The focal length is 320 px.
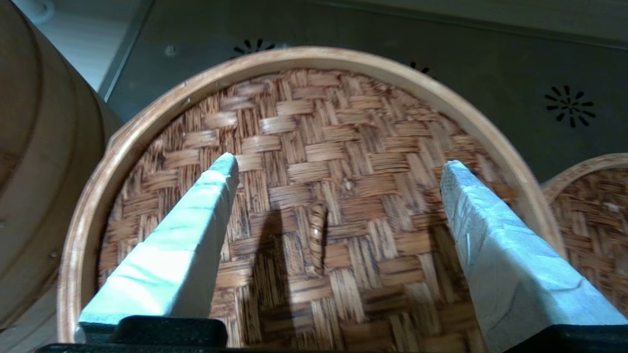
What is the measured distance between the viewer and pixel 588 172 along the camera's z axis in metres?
0.27

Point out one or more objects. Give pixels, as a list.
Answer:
- small dark loop handle [317, 238]
